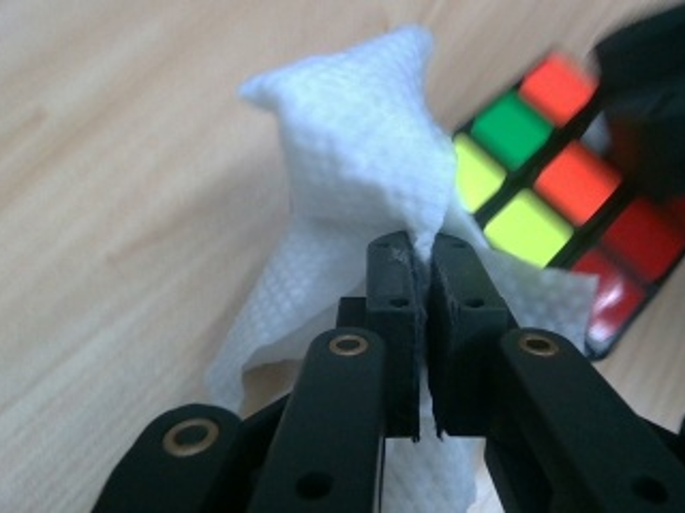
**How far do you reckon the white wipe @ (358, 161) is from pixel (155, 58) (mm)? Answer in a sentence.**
The distance of the white wipe @ (358, 161) from pixel (155, 58) is about 130 mm.

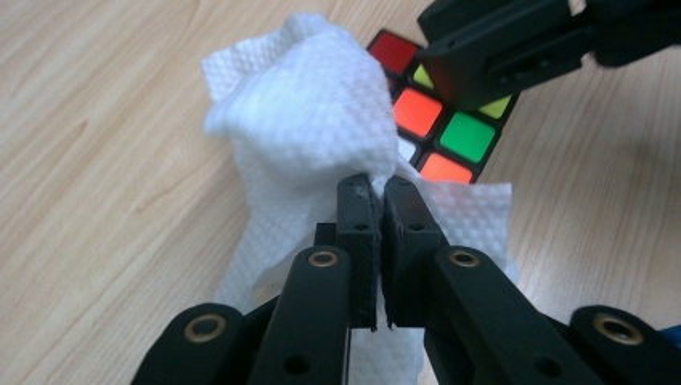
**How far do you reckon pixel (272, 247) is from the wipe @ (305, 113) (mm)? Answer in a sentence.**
The distance of pixel (272, 247) from the wipe @ (305, 113) is about 43 mm.

